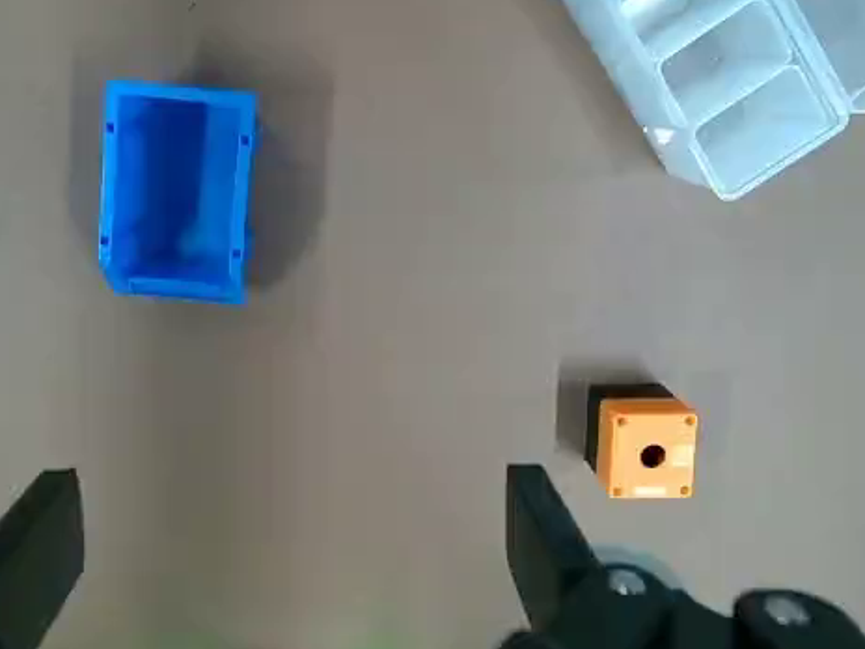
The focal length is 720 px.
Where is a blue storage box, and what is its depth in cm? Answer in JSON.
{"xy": [178, 144], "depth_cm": 62.1}
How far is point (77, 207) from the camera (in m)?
0.635
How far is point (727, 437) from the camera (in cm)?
66.7
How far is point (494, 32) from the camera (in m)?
0.607
